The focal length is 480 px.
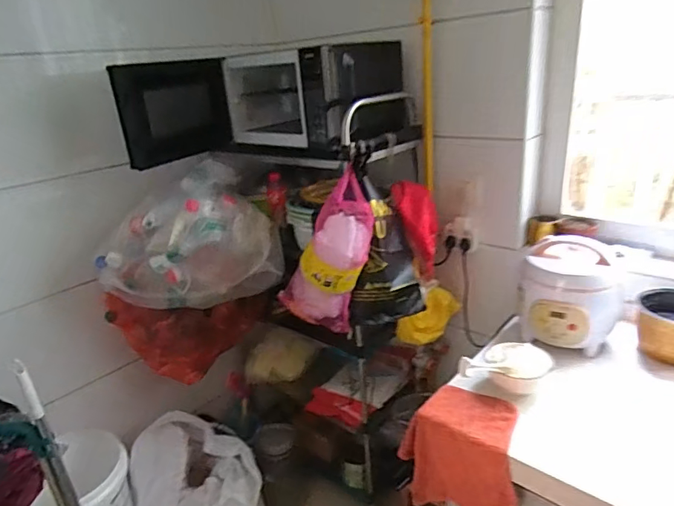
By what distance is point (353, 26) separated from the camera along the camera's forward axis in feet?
4.57

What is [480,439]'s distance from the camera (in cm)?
84.8

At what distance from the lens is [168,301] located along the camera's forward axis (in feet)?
4.05

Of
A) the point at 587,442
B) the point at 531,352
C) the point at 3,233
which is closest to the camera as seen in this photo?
the point at 587,442

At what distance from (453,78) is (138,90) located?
0.79 metres

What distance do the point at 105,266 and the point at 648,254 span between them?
136.1 centimetres

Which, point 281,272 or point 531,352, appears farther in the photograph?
point 281,272

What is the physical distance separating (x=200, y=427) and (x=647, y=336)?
120.8 centimetres

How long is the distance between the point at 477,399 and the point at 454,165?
0.68 m

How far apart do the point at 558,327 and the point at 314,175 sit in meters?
0.95

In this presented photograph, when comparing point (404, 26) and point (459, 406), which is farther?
point (404, 26)

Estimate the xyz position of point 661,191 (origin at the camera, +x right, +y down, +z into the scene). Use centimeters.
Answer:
(80.5, -15.2, 119.6)

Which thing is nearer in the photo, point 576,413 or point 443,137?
point 576,413

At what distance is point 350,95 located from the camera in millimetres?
1195

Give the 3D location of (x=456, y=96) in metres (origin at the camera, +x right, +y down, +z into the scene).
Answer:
(0.320, -0.420, 1.295)

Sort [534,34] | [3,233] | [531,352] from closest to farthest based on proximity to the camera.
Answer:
[531,352], [534,34], [3,233]

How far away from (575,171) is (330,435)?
1157 millimetres

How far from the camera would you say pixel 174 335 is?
1.35m

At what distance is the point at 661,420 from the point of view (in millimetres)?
912

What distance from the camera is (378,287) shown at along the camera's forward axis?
1.19 metres

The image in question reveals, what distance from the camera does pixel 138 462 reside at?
4.311ft

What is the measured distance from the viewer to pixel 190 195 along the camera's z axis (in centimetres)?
118.2

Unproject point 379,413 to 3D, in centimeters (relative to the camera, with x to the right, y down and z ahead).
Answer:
(13.5, 50.5, 152.3)
